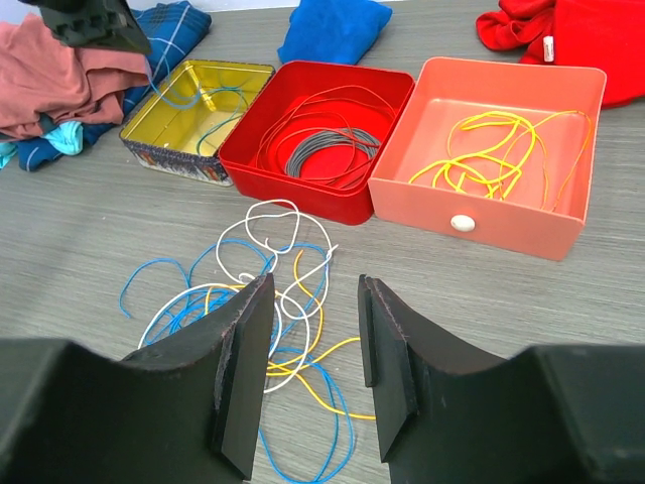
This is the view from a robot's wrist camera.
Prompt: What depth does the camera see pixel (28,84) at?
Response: Roughly 22.4 in from the viewpoint.

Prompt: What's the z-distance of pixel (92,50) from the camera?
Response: About 23.3 in from the camera.

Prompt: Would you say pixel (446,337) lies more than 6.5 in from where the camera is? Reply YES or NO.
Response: NO

